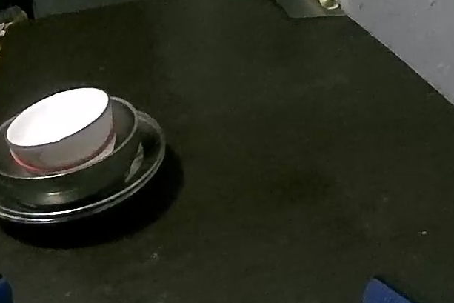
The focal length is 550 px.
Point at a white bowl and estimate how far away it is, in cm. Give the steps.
Location: (63, 128)
Edge pixels: (11, 150), (111, 112)
Apparent size = √((111 - 11)² + (150 - 112)²) = 107 px
True size ≈ 8.0 cm
Distance from the camera = focal length · true size / apparent size = 550 · 8.0 / 107 = 41.1 cm
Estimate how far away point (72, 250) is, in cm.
39.3
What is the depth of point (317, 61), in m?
0.610
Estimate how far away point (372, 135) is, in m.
0.477
